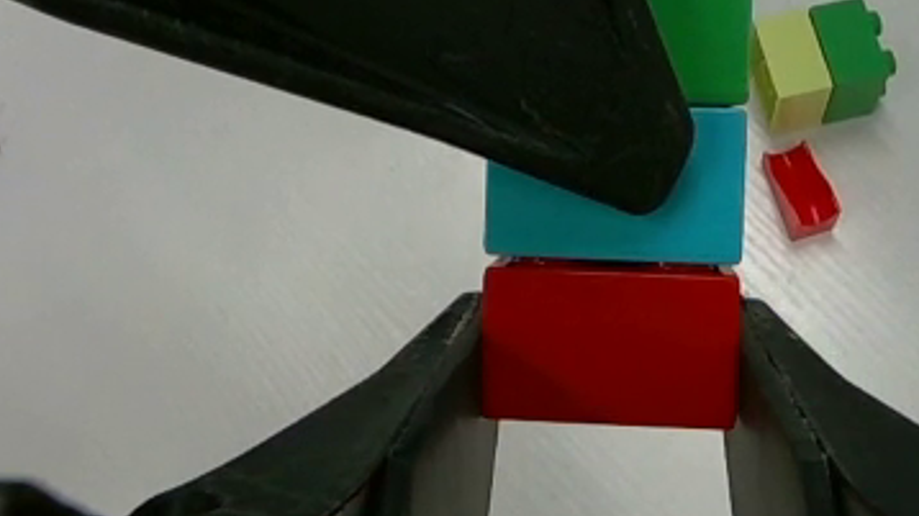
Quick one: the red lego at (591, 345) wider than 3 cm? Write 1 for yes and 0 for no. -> 0
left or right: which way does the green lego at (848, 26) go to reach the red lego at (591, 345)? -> Left
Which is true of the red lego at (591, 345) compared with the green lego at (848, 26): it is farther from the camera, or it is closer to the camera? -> Closer
